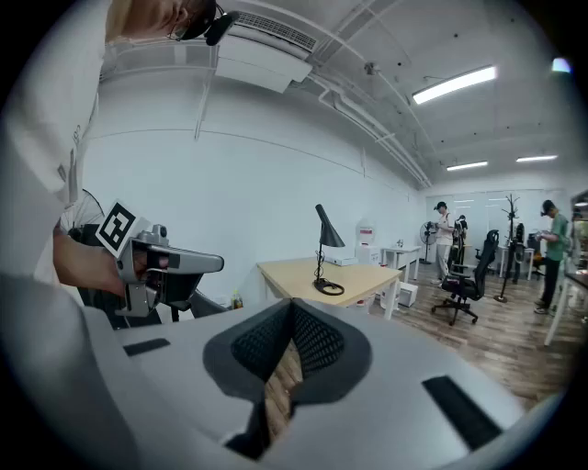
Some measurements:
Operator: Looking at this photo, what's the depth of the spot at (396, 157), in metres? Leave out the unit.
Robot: 2.47
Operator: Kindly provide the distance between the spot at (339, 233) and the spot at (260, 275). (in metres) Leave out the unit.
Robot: 1.29
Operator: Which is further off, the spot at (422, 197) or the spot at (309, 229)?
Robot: spot at (422, 197)
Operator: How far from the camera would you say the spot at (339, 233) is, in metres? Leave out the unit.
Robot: 2.05
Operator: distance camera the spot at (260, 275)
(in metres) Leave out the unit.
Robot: 1.48
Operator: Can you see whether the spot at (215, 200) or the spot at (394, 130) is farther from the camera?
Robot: spot at (394, 130)
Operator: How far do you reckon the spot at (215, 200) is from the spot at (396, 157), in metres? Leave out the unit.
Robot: 3.56
